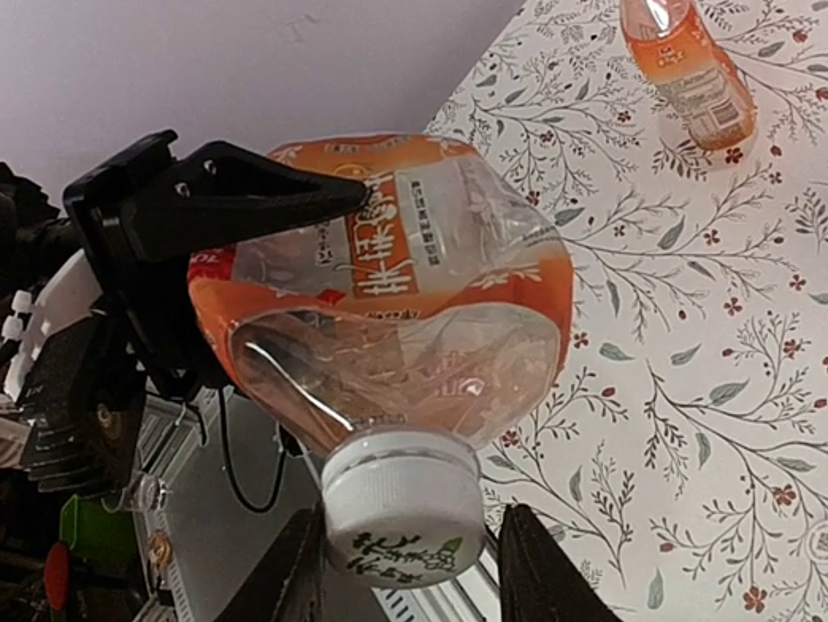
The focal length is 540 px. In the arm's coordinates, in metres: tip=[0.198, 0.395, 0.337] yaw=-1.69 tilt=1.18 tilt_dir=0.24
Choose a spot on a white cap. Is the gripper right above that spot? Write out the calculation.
White cap: at (403, 494)
Where the gripper would land: (410, 529)
Offset right in the picture ≈ 0.013 m
Offset up in the picture ≈ 0.004 m
Picture right, in the arm's axes = (cos(yaw), sin(yaw)) = (cos(-1.69), sin(-1.69)) = (-0.119, -0.993)
Picture up, in the arm's axes = (-sin(yaw), cos(yaw)) = (0.993, -0.119)
Move = offset right · picture right + offset up · picture up = 0.013 · (-0.119, -0.993) + 0.004 · (0.993, -0.119) = (0.002, -0.013) m
Goal = tip + move = (0.198, 0.395) + (0.002, -0.013) = (0.200, 0.382) m
Distance to move = √(0.002² + (-0.013)²) = 0.013 m
Lined up (within 0.02 m)? 0.013 < 0.02, so yes
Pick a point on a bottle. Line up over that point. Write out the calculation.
Bottle: at (671, 45)
Where the gripper would land: (410, 529)
Offset right in the picture ≈ 0.090 m
Offset up in the picture ≈ 0.289 m
Picture right, in the arm's axes = (cos(yaw), sin(yaw)) = (cos(-1.69), sin(-1.69)) = (-0.119, -0.993)
Picture up, in the arm's axes = (-sin(yaw), cos(yaw)) = (0.993, -0.119)
Move = offset right · picture right + offset up · picture up = 0.090 · (-0.119, -0.993) + 0.289 · (0.993, -0.119) = (0.276, -0.124) m
Goal = tip + move = (0.198, 0.395) + (0.276, -0.124) = (0.474, 0.271) m
Distance to move = √(0.276² + (-0.124)²) = 0.303 m
Already lined up (within 0.02 m)? 0.303 ≥ 0.02, so no
